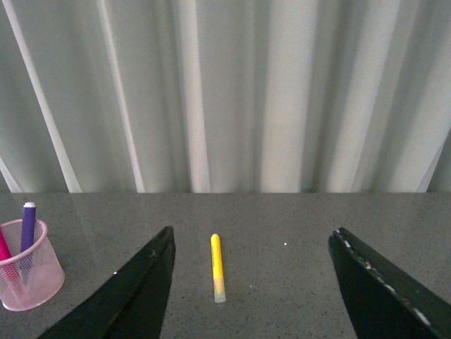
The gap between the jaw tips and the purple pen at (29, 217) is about 41 cm.
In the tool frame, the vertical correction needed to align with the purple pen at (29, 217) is 18 cm down.
